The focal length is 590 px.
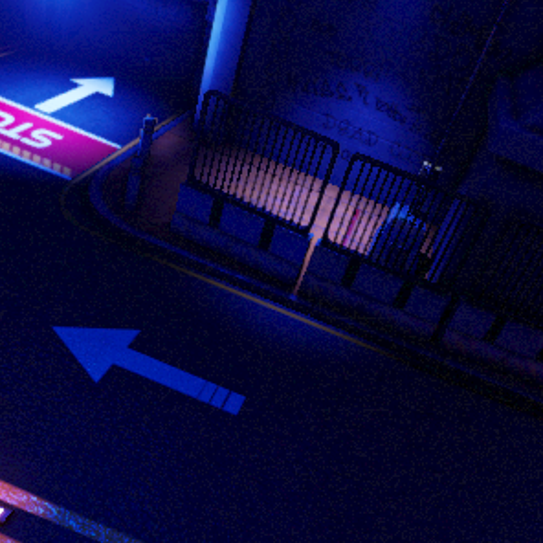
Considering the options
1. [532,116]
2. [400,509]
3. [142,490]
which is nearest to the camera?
[142,490]

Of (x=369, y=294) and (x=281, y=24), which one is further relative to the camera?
(x=281, y=24)

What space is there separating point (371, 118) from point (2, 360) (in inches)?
340

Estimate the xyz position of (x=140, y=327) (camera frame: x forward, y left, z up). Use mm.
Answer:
(9373, 1931, -805)

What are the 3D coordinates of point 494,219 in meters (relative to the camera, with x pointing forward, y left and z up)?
(9.64, -3.85, 0.91)

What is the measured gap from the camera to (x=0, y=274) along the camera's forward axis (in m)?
9.58

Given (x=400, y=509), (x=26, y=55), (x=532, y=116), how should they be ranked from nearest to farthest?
1. (x=400, y=509)
2. (x=532, y=116)
3. (x=26, y=55)

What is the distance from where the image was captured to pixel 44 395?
8.12m

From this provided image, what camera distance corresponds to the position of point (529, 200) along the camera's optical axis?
30.4 feet

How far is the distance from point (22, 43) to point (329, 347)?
487 inches

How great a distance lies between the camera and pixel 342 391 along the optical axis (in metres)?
9.29

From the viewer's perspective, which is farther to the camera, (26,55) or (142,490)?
(26,55)

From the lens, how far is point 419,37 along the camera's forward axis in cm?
1159

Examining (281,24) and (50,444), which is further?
(281,24)

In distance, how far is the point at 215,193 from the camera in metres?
10.5

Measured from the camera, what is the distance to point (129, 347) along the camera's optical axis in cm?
903

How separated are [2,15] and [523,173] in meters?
15.5

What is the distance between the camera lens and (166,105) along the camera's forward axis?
15.6 metres

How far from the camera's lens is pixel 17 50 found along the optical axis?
1583 centimetres

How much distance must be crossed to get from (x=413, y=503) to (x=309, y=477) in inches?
58.1

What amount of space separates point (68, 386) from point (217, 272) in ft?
10.6

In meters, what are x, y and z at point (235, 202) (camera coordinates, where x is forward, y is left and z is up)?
(10.40, 0.58, 1.25)

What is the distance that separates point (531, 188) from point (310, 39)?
5.98 metres
